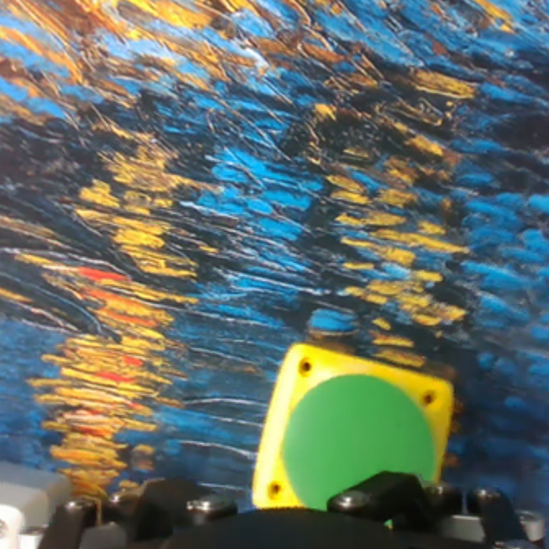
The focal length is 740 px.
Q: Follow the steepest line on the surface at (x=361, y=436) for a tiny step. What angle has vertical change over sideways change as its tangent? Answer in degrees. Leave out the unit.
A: 1
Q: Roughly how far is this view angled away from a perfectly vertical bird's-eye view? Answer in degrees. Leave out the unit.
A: 5
